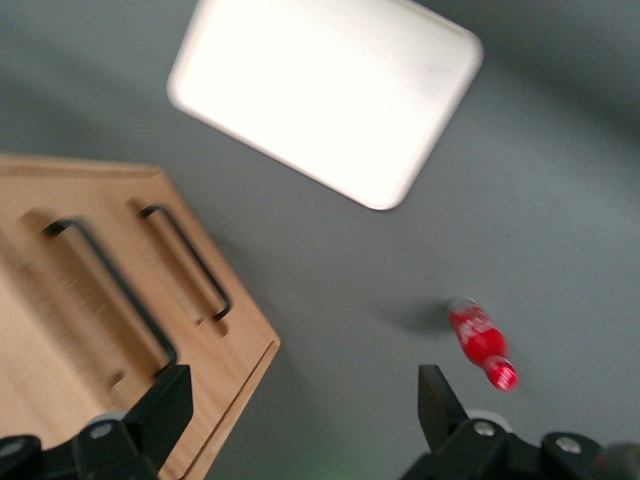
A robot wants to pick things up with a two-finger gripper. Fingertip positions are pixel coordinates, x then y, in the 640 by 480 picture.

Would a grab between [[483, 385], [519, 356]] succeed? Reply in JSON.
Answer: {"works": true}

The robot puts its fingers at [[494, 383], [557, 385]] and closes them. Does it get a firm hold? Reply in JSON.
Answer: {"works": false, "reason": "finger_hits_object"}

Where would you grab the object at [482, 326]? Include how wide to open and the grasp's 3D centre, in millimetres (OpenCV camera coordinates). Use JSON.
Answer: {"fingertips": [[466, 360], [528, 362]], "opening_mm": 68, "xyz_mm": [197, 138, 437]}

